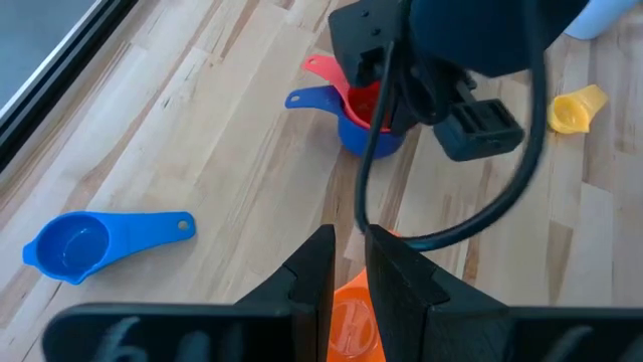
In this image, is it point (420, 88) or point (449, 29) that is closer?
point (449, 29)

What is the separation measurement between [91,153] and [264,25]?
10.40 inches

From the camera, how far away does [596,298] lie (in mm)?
371

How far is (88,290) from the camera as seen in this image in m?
0.31

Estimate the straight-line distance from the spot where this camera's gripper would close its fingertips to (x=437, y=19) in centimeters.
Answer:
10.3

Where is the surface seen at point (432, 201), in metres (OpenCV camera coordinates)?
(0.129, 0.021, 0.384)

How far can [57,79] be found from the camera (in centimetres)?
35.8

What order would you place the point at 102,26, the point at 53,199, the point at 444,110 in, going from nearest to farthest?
1. the point at 444,110
2. the point at 53,199
3. the point at 102,26

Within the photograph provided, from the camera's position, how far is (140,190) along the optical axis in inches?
13.57

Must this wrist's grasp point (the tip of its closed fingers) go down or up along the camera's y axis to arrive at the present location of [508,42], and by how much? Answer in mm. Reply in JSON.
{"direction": "up", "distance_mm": 78}

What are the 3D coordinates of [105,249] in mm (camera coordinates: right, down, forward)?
(-198, 60, 294)

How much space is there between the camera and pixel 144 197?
343 mm

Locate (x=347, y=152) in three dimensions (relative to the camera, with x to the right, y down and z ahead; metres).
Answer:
(0.028, -0.038, 0.391)

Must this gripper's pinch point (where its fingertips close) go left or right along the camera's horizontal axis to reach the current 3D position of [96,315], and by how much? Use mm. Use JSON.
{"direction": "left", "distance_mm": 34}

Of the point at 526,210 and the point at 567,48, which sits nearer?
the point at 526,210

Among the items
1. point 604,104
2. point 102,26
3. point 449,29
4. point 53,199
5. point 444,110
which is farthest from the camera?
point 604,104

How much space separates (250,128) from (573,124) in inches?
16.65

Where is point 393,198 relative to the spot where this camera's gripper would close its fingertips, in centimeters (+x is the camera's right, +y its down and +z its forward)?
(7.1, -0.2, 26.9)

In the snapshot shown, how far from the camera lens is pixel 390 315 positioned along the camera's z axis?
0.08 meters

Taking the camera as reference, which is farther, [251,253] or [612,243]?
[612,243]

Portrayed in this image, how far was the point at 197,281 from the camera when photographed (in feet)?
1.06

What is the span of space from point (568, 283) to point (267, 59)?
1.481ft

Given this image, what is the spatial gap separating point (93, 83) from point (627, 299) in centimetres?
67.1

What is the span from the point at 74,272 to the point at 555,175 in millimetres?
551

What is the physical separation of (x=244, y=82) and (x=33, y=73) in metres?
0.23

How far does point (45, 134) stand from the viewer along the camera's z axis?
0.35 m

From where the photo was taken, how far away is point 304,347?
4.3cm
